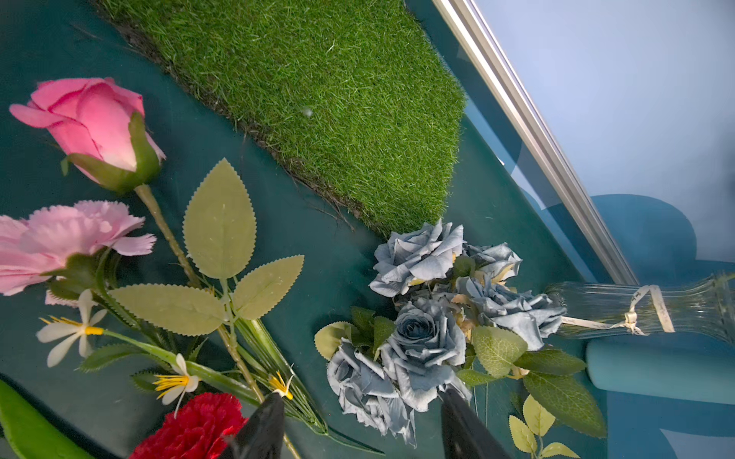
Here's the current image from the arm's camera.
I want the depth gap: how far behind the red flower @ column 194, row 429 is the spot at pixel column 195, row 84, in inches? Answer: 2.2 inches.
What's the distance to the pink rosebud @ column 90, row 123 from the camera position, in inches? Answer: 5.2 inches.
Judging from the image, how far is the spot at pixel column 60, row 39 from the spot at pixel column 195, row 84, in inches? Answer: 2.9 inches.
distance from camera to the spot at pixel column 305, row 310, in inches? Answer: 9.0 inches.
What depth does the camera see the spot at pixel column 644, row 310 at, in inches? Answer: 14.9 inches.
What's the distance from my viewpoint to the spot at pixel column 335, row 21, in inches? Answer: 11.2 inches.
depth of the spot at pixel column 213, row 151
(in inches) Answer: 8.1 inches.
